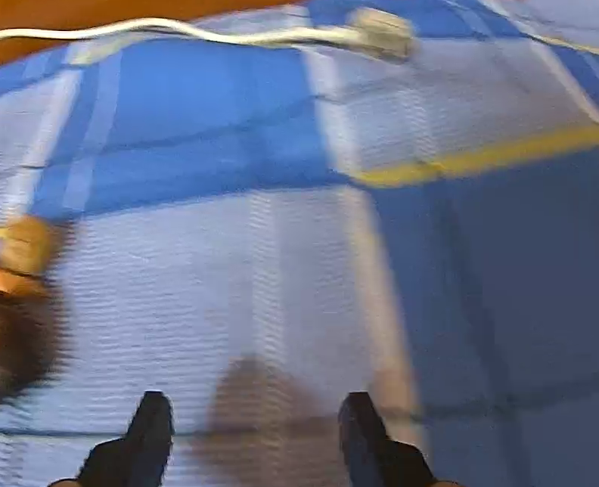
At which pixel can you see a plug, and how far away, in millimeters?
[383,33], 262 millimeters

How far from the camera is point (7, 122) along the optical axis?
275 millimetres

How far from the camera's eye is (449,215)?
0.620ft

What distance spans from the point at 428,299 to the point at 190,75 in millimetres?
186

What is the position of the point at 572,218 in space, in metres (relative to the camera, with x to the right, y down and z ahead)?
(0.119, -0.013, 0.177)

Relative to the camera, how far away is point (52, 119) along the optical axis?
268mm

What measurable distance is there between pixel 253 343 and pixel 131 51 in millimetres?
232

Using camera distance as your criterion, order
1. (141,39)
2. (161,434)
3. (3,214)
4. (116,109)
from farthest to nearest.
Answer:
(141,39) → (116,109) → (3,214) → (161,434)

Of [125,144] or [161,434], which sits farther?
[125,144]

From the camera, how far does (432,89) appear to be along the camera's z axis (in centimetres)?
21.0

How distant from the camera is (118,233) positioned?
0.197 meters

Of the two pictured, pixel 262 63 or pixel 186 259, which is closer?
pixel 186 259

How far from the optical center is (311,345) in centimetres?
15.5

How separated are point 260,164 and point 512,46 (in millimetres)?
212

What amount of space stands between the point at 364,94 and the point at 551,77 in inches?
5.81

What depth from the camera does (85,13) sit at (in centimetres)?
34.2

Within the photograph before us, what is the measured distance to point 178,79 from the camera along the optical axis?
25.9 centimetres

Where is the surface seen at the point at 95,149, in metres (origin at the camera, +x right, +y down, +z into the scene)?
(-0.113, -0.054, 0.239)
